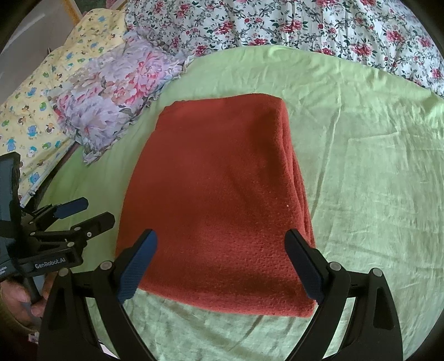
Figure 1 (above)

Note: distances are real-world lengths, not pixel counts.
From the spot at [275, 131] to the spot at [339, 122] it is 139 millimetres.
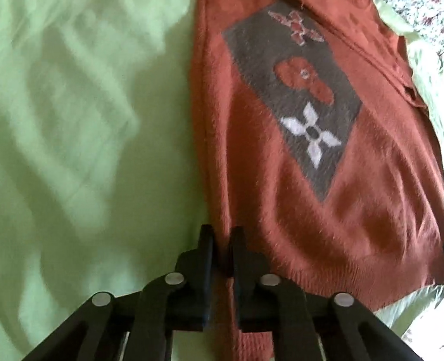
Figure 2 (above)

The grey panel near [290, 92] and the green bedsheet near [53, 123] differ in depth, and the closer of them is the green bedsheet.
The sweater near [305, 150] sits 173 millimetres from the camera.
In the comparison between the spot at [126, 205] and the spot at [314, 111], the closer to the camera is the spot at [126, 205].
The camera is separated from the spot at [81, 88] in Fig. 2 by 117 millimetres.
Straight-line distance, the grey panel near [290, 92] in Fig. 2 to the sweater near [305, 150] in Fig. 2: 51 millimetres.
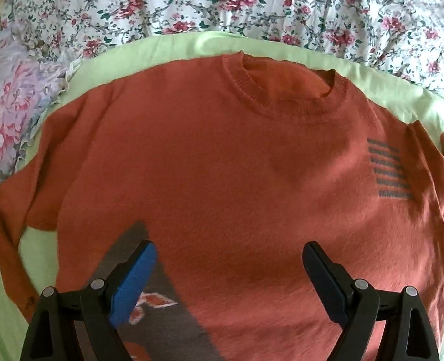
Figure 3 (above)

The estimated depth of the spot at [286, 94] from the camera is 218 millimetres.
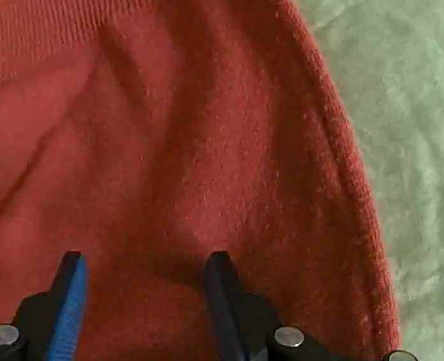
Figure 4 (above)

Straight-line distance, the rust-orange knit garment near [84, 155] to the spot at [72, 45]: 70 millimetres.
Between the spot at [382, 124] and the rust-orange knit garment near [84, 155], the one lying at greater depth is the rust-orange knit garment near [84, 155].
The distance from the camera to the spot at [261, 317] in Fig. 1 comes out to 131 millimetres.
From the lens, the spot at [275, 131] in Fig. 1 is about 180 millimetres away.
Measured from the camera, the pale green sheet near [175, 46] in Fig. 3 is 249 millimetres away.
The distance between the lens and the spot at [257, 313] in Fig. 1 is 114 millimetres.
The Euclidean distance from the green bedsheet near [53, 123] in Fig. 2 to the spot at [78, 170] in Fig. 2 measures 32 millimetres.
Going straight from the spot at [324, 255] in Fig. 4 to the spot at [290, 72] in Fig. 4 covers 64 millimetres.
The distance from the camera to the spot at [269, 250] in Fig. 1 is 133 millimetres.
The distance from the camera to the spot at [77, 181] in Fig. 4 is 173 millimetres.
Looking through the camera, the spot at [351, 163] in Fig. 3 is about 192 millimetres away.
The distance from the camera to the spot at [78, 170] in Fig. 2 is 109 millimetres.
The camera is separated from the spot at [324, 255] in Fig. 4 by 121 millimetres.
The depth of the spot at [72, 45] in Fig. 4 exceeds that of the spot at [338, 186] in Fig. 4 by 76 millimetres.
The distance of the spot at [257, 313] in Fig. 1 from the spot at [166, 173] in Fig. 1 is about 189 millimetres.
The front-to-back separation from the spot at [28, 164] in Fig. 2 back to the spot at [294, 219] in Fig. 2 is 56 millimetres.
